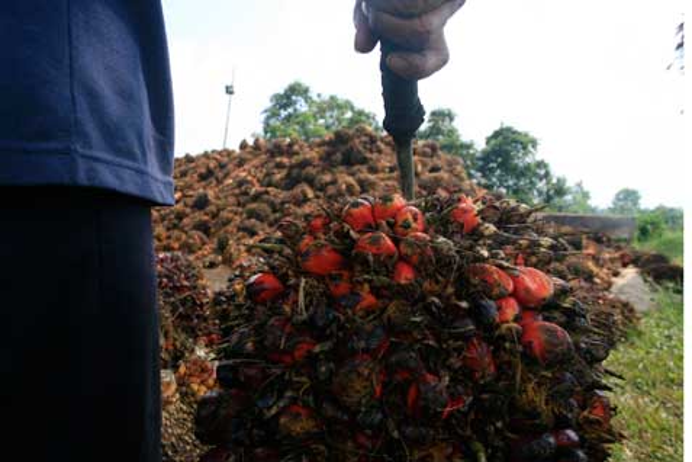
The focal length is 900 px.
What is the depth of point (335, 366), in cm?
64.5
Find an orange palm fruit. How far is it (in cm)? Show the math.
Location: (491, 281)
Opposite edges: (469, 268), (511, 292)
Apparent size = √((511 − 469)² + (292 − 268)²) = 48 px
Real size ≈ 3.6 cm
Distance from the camera = focal length × real size ÷ apparent size = 900 × 3.6 ÷ 48 = 67.5 cm
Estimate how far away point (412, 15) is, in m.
0.68
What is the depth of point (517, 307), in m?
0.67
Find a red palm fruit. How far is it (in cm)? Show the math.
Location: (546, 342)
Opposite edges: (522, 331), (572, 353)
Apparent size = √((572 − 522)² + (353 − 331)²) = 55 px
Real size ≈ 3.9 cm
Distance from the camera = focal length × real size ÷ apparent size = 900 × 3.9 ÷ 55 = 63.8 cm
